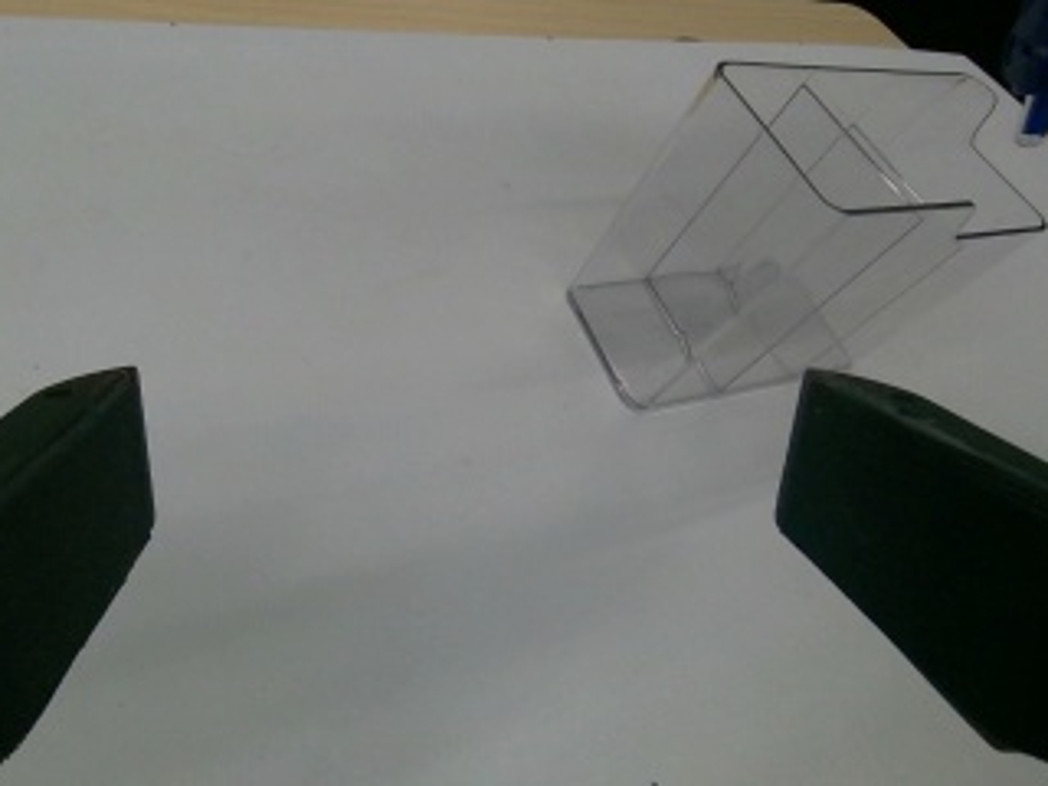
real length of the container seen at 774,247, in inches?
6.4

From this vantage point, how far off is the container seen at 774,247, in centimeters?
19.9

